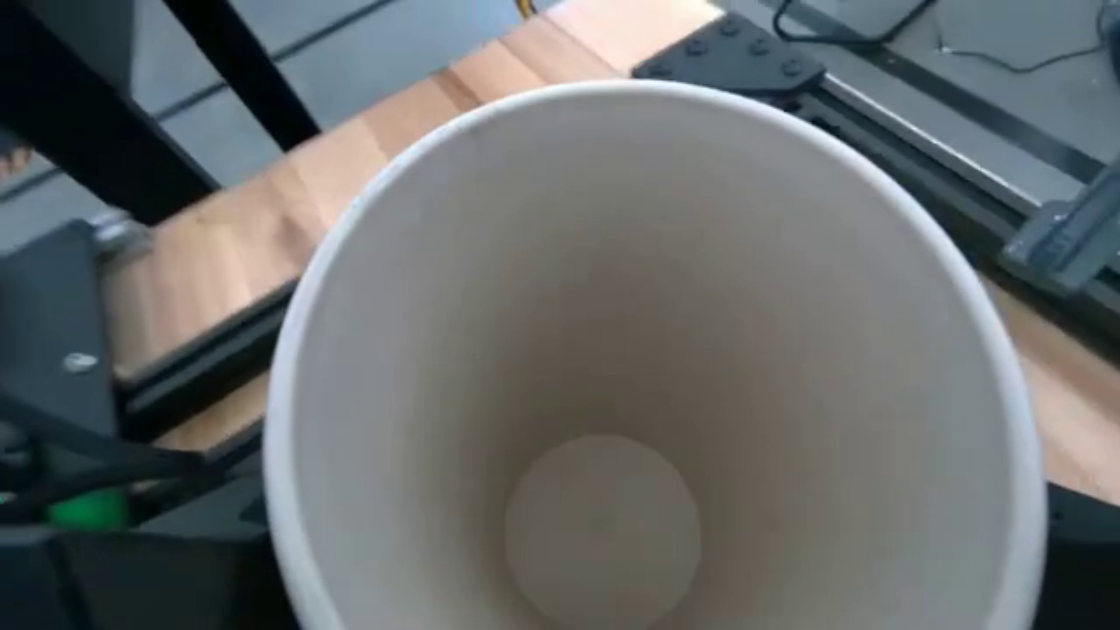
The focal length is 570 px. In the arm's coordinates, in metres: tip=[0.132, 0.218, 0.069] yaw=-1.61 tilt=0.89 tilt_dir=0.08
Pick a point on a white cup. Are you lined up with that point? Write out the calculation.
White cup: at (651, 413)
Going straight down, the gripper lands at: (628, 476)
Offset right in the image ≈ 0.007 m
Offset up in the image ≈ 0.010 m
Image right, in the arm's axes = (cos(yaw), sin(yaw)) = (cos(-1.61), sin(-1.61)) = (-0.039, -0.999)
Image up, in the arm's axes = (-sin(yaw), cos(yaw)) = (0.999, -0.039)
Move = offset right · image right + offset up · image up = 0.007 · (-0.039, -0.999) + 0.010 · (0.999, -0.039) = (0.010, -0.007) m
New position = tip + move = (0.132, 0.218) + (0.010, -0.007) = (0.142, 0.211) m
Length of the move = √(0.010² + (-0.007)²) = 0.012 m
Lined up (within 0.02 m)? 0.012 < 0.02, so yes
